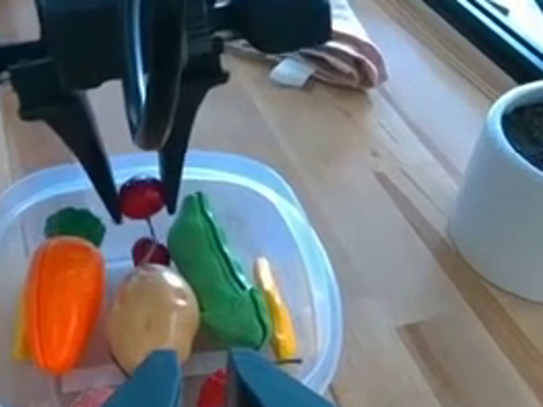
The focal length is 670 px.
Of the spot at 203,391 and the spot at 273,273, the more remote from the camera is the spot at 273,273.
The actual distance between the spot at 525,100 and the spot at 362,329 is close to 6.1 inches.
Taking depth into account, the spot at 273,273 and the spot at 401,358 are 3.2 inches apart.
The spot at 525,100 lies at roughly 16.0 inches from the camera.
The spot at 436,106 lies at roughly 21.0 inches from the camera.
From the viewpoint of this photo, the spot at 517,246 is 14.9 inches away.
